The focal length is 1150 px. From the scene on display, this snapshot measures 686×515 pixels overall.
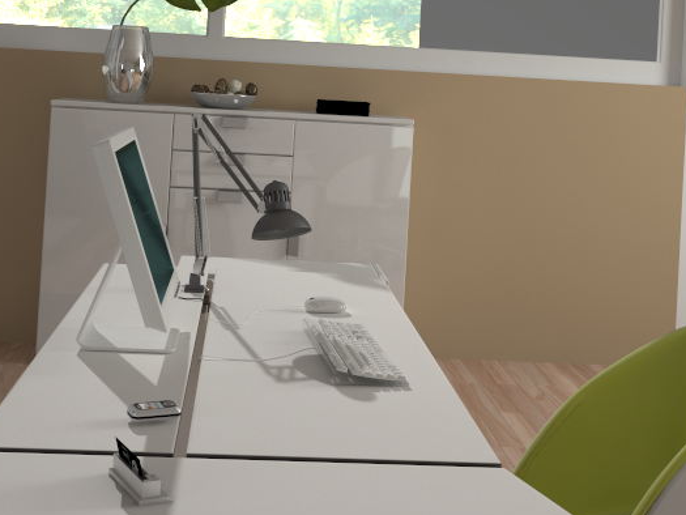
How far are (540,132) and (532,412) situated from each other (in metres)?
1.33

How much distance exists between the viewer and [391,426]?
2000 mm

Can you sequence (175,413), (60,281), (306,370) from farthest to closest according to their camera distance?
(60,281) → (306,370) → (175,413)

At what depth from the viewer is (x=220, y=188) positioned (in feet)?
16.0

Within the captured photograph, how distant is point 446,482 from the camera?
5.74ft

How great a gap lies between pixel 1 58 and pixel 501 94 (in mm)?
2262

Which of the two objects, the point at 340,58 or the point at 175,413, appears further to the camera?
the point at 340,58

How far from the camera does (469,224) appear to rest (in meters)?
5.35

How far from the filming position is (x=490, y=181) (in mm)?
5320

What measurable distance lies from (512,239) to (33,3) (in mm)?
2452

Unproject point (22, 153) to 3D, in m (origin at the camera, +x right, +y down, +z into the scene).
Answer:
(-1.43, -0.46, 5.13)

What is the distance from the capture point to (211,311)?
110 inches

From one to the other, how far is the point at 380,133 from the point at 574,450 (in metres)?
2.70

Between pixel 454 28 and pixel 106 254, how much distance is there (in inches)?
74.3

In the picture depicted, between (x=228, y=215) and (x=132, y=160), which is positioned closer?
(x=132, y=160)

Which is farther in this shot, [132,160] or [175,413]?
[132,160]

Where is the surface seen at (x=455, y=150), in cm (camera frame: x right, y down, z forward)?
(52, -49, 528)

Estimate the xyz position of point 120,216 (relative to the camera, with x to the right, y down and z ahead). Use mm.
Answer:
(-420, -78, 2195)

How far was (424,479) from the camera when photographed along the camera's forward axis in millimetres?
1762

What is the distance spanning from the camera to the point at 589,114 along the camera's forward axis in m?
5.31

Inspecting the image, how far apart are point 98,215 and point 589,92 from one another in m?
2.28

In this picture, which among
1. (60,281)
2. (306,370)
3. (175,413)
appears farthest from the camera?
(60,281)

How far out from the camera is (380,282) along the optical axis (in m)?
3.30
